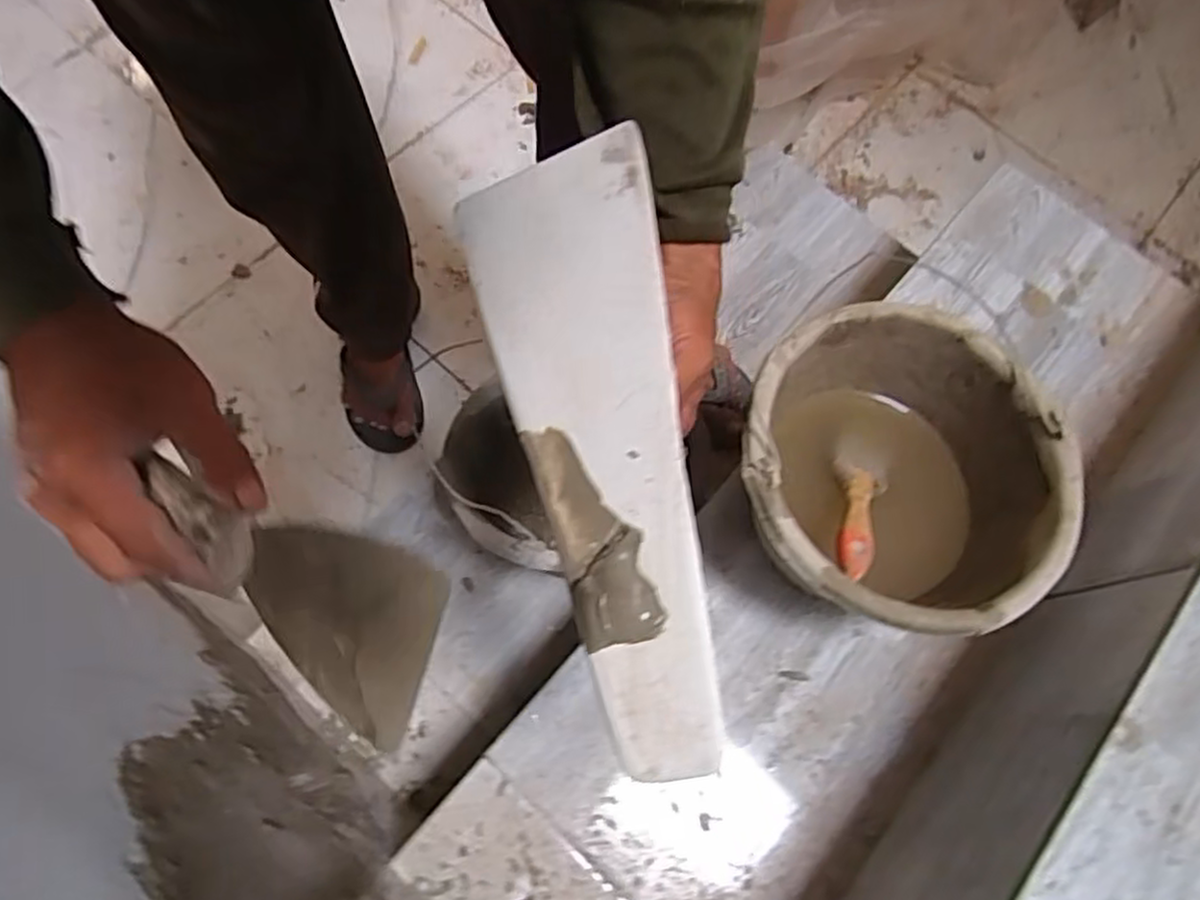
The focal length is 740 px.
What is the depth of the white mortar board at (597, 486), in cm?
33.9
